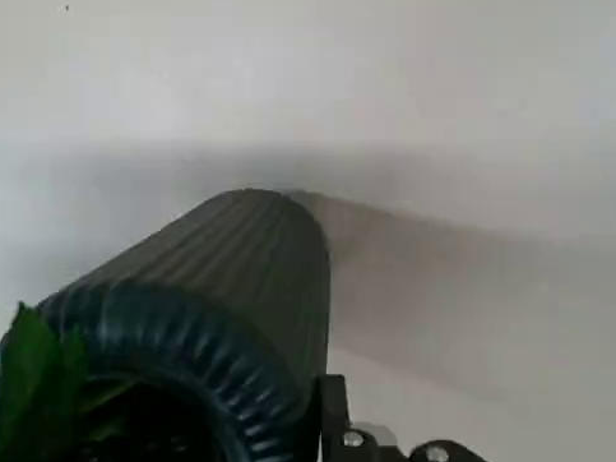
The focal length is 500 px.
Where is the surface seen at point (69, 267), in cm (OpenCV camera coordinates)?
(-19.4, 2.9, 40.3)

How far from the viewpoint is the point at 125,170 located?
0.363 m

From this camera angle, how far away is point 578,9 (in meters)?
0.236

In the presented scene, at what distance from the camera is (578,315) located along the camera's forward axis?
10.35 inches

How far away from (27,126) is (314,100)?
24.7cm

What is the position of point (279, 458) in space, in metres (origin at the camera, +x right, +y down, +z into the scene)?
(-0.007, 0.055, 0.120)

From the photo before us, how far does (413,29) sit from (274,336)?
0.207 metres

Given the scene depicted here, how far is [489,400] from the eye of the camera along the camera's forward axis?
0.290m

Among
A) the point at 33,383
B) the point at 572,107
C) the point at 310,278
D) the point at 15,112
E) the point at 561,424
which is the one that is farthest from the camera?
the point at 15,112

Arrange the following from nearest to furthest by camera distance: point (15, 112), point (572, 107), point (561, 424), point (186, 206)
point (572, 107) → point (561, 424) → point (186, 206) → point (15, 112)

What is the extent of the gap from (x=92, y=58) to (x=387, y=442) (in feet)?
1.103

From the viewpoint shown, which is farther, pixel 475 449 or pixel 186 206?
pixel 186 206

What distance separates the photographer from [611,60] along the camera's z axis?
0.235 m

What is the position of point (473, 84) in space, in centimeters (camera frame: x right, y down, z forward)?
(8.9, -7.8, 26.1)

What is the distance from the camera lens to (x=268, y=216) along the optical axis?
0.263 m

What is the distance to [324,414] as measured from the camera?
0.406 feet

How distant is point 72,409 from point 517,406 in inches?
10.05

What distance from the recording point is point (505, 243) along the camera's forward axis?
10.63 inches

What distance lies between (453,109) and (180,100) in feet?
0.589

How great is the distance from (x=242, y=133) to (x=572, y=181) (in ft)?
0.639

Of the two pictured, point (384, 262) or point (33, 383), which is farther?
point (384, 262)

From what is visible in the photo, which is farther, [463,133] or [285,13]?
[285,13]

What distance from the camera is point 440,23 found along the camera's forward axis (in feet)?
0.859
